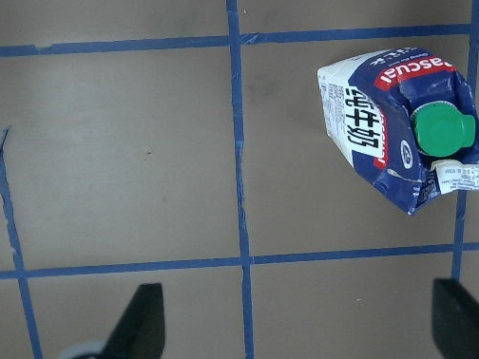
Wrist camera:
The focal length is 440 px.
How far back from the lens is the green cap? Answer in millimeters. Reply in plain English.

Close to 257mm.

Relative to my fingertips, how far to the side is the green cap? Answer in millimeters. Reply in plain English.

About 93mm to the right, I think.

